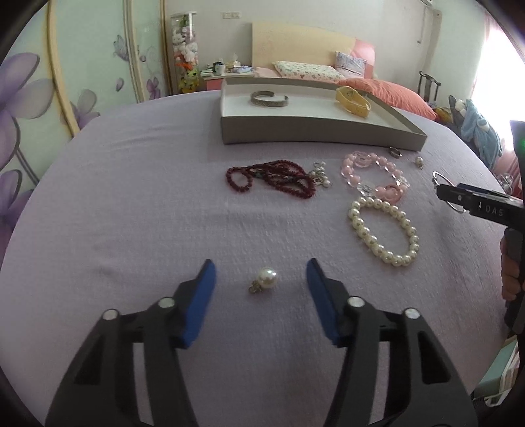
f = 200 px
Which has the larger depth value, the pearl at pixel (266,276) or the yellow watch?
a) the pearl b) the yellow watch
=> b
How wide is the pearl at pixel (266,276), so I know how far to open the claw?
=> 1.2 cm
